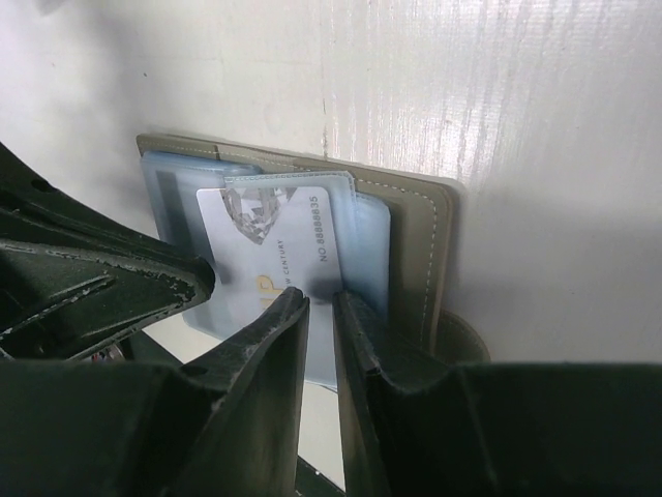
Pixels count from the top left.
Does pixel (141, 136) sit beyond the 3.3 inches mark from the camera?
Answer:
Yes.
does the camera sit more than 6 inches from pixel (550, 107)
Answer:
No.
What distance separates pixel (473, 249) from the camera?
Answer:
Approximately 4.5 inches.
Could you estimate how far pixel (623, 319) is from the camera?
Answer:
Approximately 3.8 inches.
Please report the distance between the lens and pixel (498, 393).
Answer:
Approximately 1.2 inches.
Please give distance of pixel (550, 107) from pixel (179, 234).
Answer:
Approximately 6.4 inches.
